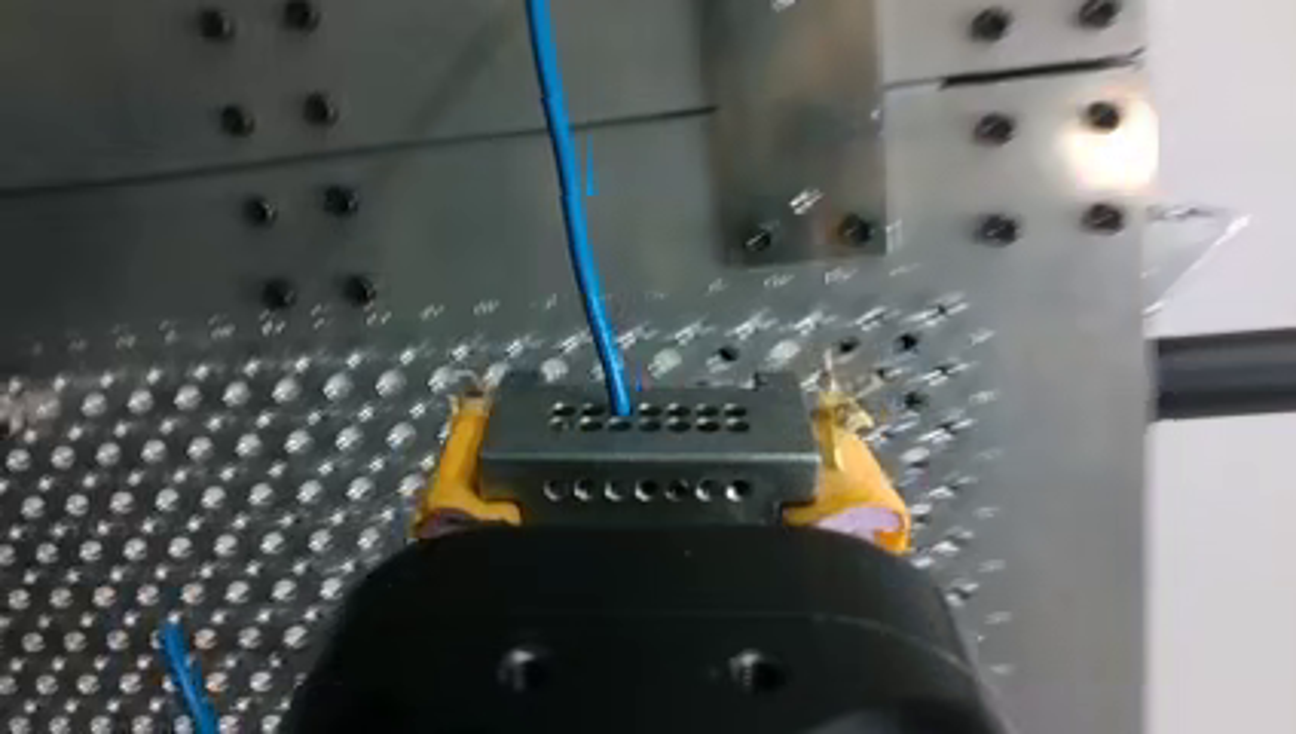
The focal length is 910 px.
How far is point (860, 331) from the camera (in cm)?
30.1
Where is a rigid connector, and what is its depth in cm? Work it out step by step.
Position in the image: (640, 478)
Edges: (481, 449), (817, 449)
Apparent size = 817 − 481 = 336 px
Physical size ≈ 4.3 cm
Depth = focal length × physical size / apparent size = 910 × 4.3 / 336 = 11.6 cm
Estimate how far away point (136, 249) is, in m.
0.33
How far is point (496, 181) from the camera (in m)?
0.31
